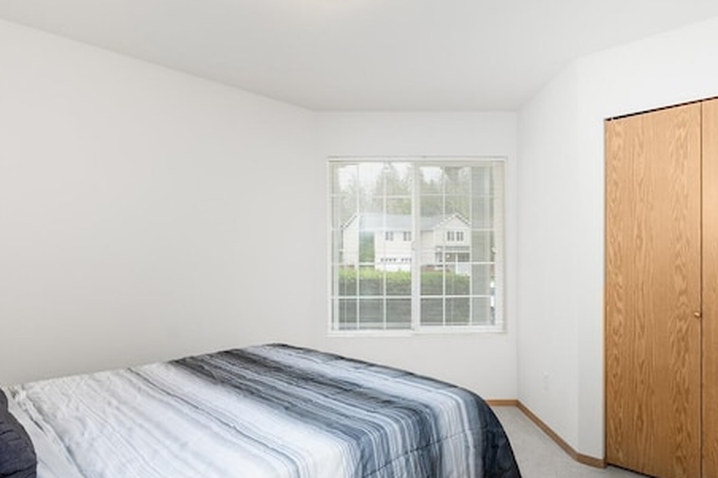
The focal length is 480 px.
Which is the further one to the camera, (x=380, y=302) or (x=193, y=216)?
(x=380, y=302)

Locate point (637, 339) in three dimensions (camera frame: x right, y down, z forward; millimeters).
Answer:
(1704, 614, 2865)

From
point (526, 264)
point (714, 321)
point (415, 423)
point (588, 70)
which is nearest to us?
point (415, 423)

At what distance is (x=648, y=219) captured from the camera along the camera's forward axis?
2.84 m

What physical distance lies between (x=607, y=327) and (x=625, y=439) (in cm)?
69

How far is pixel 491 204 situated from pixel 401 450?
3140 mm

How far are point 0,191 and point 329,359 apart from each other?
2.03 meters

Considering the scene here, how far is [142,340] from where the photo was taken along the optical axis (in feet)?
10.5

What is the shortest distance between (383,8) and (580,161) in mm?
1631

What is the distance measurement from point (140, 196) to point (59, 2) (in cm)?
117

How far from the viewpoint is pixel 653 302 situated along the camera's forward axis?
281 cm

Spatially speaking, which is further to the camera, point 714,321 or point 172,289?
point 172,289

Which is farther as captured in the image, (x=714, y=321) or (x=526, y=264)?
(x=526, y=264)

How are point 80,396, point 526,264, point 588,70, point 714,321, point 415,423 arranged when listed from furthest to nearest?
1. point 526,264
2. point 588,70
3. point 714,321
4. point 80,396
5. point 415,423

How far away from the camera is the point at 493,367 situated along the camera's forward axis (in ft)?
13.8

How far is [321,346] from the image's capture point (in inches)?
165

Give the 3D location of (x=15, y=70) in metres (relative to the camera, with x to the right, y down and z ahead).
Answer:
(-1.91, -0.93, 2.73)

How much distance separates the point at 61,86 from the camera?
9.51ft

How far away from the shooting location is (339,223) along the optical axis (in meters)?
4.34

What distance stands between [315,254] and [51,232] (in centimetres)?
200

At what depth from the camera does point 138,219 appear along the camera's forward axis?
3.23 m

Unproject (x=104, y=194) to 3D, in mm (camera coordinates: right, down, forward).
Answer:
(-1617, -277, 3066)

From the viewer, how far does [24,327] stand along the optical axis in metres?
2.69
